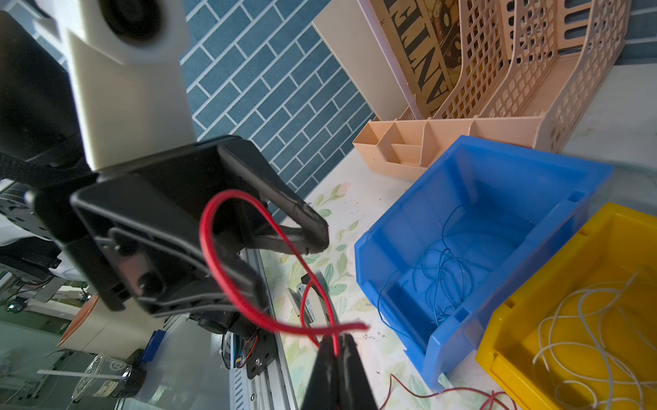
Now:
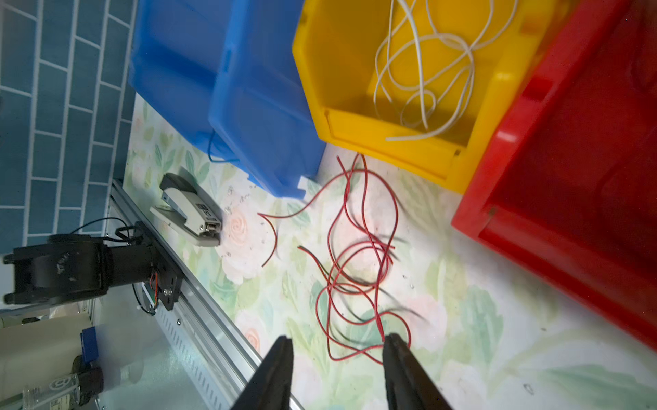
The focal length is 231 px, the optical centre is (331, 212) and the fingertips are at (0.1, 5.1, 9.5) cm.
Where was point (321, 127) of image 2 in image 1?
[483, 357]
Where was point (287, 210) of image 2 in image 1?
[409, 382]
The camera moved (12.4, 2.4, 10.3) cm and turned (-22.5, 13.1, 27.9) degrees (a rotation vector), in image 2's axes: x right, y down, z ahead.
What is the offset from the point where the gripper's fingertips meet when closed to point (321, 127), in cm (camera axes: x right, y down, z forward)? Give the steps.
Match in image 1: (483, 357)
Lens distortion: small
Without the rotation = (483, 357) rotated by (22.5, -13.1, -27.9) degrees = (427, 188)
Parallax in x = 427 - 321 = 106 px
Pixels from centre = 427 - 331 = 96 px
Depth = (focal length · move right - pixels from centre · move ahead) / parallax = (231 · 12.4 - 96 · 10.3) / 106 = (2864.4 - 988.8) / 106 = 1875.6 / 106 = 17.7 cm
Right of the camera ≈ -0.8 cm
Down from the camera ≈ -6.1 cm
From the fingertips = (right, down, depth) - fingertips = (-0.8, -6.1, 17.7) - (0.1, 5.1, 9.5) = (-0.9, -11.2, 8.2) cm
Would closing now pinch that exact spot? no
